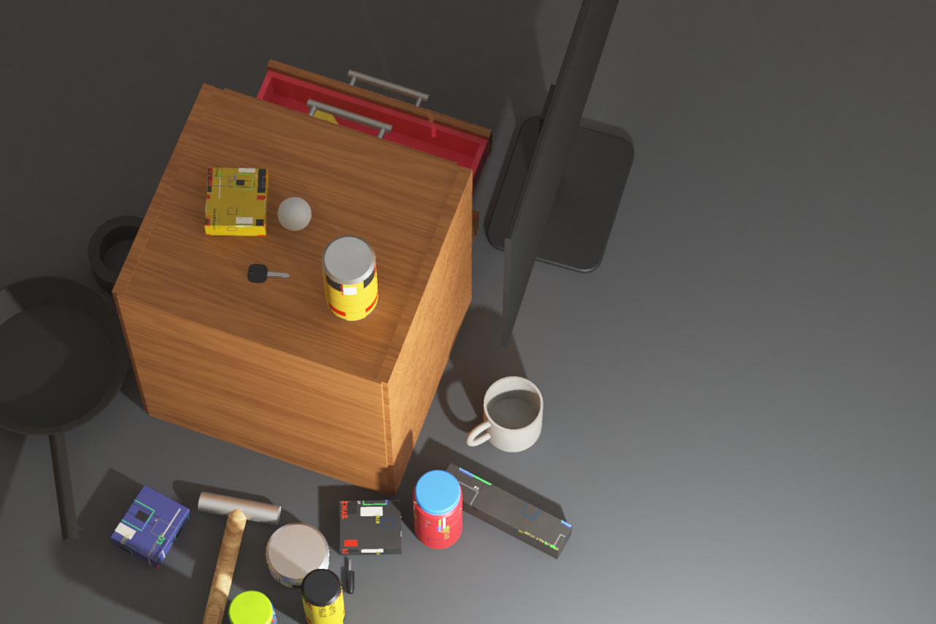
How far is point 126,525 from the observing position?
400.7 cm

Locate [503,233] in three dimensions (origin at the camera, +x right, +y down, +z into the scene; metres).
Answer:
(0.051, -0.112, 4.200)

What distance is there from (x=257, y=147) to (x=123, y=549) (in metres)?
0.617

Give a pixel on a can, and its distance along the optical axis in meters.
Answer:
(349, 278), 3.590 meters

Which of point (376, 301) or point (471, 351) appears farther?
point (471, 351)

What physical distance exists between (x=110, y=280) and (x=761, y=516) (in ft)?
3.171

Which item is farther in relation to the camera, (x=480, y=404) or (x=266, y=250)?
(x=480, y=404)

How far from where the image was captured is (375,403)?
373.8 centimetres

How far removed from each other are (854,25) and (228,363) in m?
1.147

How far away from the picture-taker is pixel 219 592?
3.976m

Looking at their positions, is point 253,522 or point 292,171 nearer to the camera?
point 292,171

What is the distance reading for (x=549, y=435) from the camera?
4.092 metres

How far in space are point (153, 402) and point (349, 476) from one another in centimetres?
28.9

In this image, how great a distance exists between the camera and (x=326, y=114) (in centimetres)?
404.1

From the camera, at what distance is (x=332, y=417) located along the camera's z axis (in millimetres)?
3843

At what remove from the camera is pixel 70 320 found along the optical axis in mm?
4154

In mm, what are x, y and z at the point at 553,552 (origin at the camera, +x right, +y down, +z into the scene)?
(117, 328, 4002)

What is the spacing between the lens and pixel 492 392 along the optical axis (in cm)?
405.1
